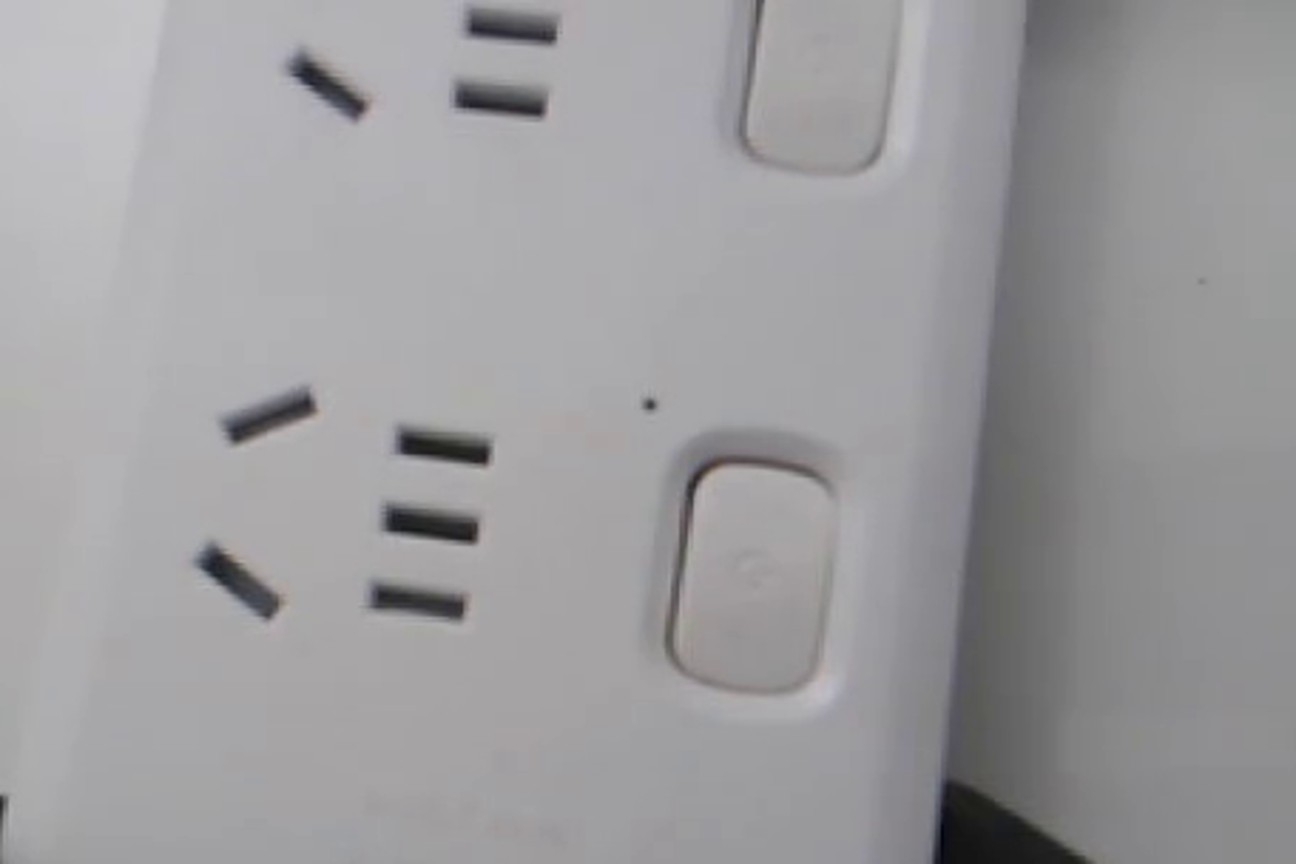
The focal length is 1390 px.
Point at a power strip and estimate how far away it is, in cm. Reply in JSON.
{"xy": [507, 694], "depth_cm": 10.3}
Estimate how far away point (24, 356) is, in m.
0.149
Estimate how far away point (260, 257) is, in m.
0.110
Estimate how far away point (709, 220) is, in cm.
10.9
